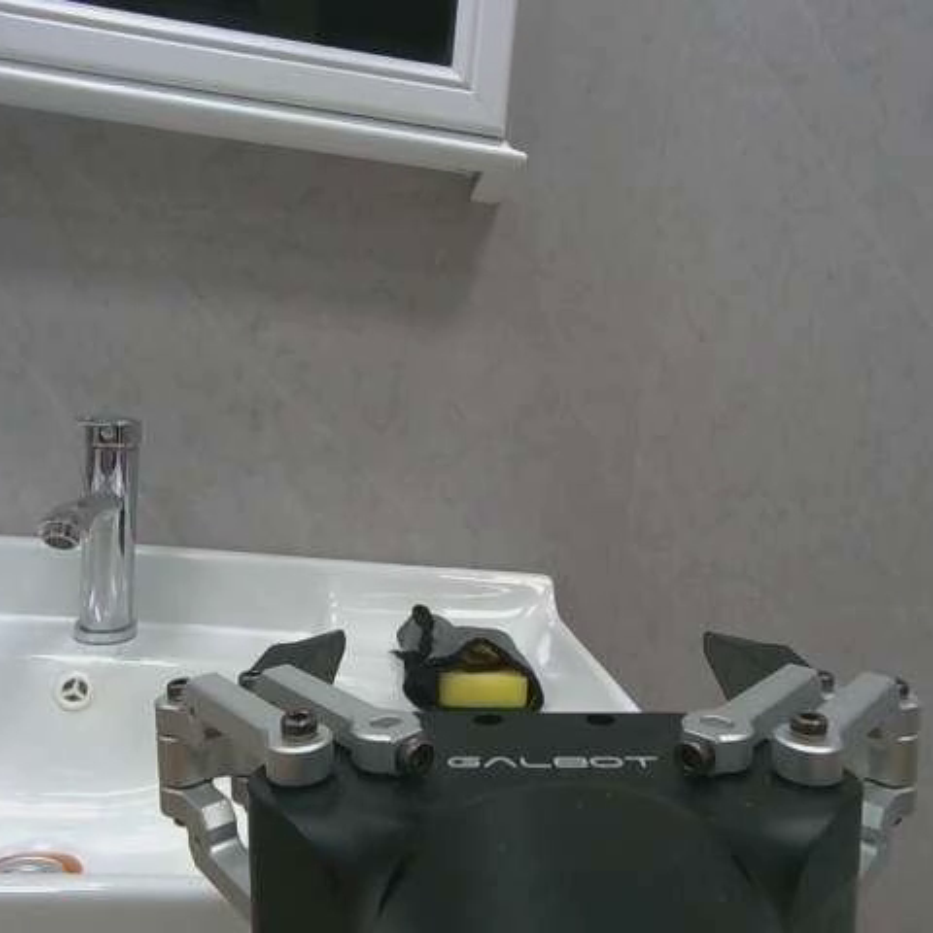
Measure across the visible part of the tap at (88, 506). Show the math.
Real size: about 19.2 cm
Endpoints: (84, 642), (91, 418)
Size in the image = sqrt((91 - 84)^2 + (642 - 418)^2) = 224 px
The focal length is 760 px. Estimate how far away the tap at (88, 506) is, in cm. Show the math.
Depth = focal length * real size / size in the image = 760 * 19.2 / 224 = 65.1 cm
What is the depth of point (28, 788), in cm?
57.5
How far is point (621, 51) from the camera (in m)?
0.736
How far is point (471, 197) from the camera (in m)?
0.725
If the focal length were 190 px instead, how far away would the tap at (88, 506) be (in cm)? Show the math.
Depth = focal length * real size / size in the image = 190 * 19.2 / 224 = 16.3 cm
